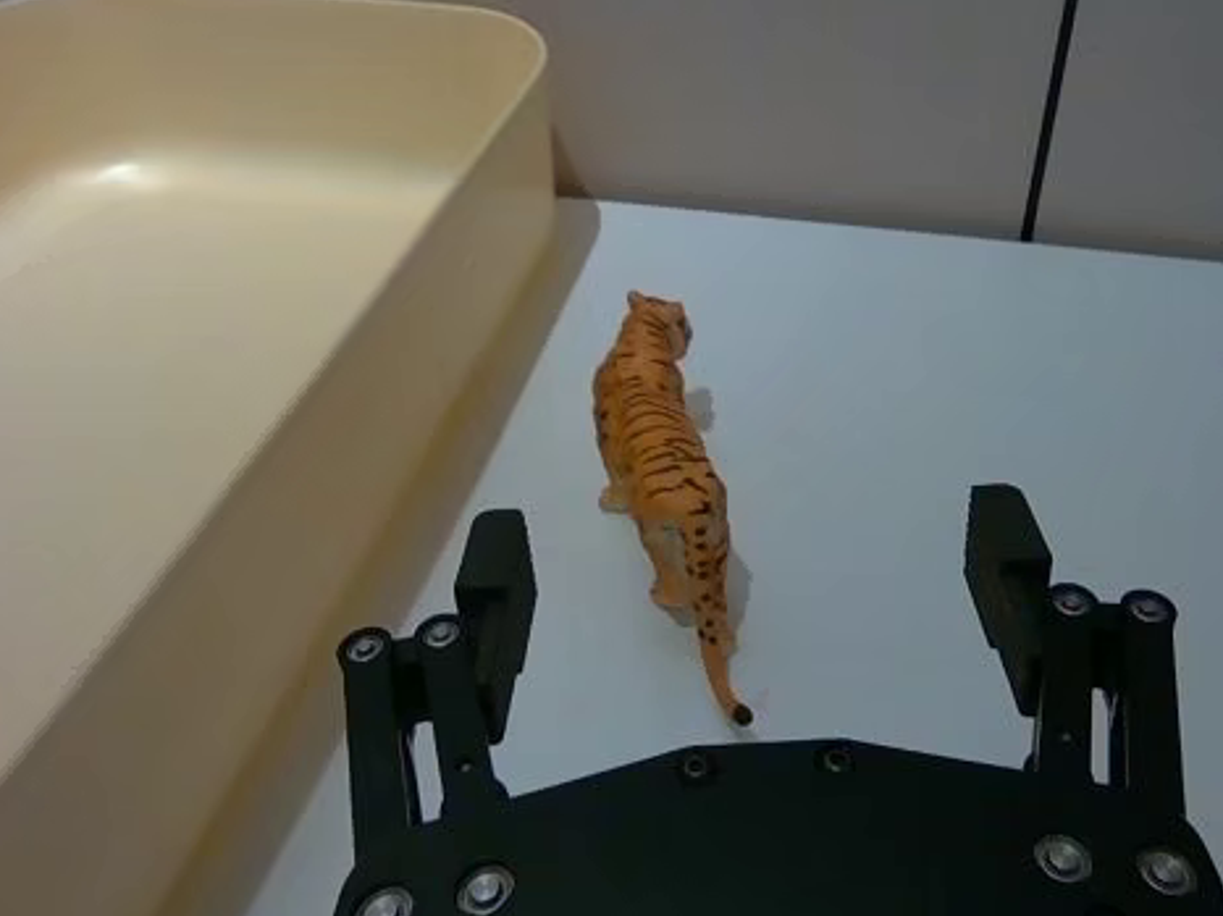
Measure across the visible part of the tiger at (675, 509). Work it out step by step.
Physical size ≈ 2.4 cm
Edge pixels: (629, 515), (726, 504)
Apparent size = √((726 - 629)² + (515 - 504)²) = 98 px
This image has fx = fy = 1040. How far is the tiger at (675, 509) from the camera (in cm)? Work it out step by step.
Depth = focal length × physical size / apparent size = 1040 × 2.4 / 98 = 25.5 cm
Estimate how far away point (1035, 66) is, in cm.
36.9
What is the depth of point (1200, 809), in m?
0.241
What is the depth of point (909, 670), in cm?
27.1
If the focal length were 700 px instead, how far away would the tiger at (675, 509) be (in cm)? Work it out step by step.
Depth = focal length × physical size / apparent size = 700 × 2.4 / 98 = 17.1 cm
